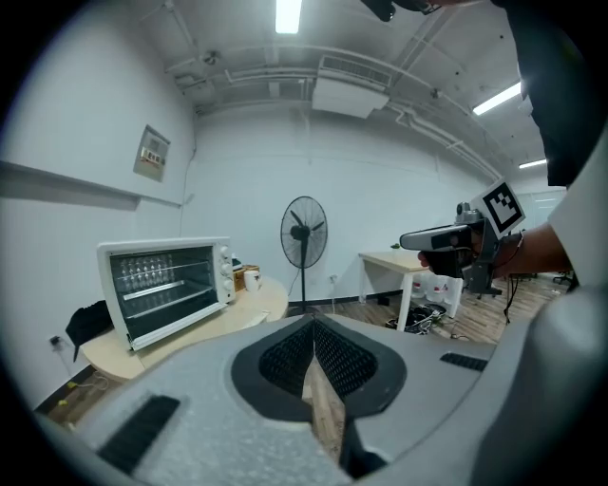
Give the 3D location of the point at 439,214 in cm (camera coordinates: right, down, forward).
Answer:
(244.9, -52.4, 210.7)

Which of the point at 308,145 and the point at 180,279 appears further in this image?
the point at 308,145

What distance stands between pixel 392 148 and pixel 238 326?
2.894 metres

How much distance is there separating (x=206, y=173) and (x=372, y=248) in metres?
2.656

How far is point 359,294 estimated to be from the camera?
2.045 metres

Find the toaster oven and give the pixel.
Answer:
(165, 289)

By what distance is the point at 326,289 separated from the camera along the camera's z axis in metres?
1.988

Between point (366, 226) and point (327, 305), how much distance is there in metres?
1.273

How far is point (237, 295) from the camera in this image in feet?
2.020

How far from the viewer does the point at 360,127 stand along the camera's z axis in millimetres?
1858

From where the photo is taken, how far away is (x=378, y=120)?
1.868m

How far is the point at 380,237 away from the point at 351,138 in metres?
1.590

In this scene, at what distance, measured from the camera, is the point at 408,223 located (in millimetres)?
2037

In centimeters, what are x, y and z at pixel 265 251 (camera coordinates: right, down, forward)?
(-56.5, 10.8, 186.3)

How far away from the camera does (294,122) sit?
5.827 ft

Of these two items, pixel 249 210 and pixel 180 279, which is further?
pixel 249 210

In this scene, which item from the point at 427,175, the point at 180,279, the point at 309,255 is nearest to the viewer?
the point at 180,279

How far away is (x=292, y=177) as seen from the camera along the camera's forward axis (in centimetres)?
183.7
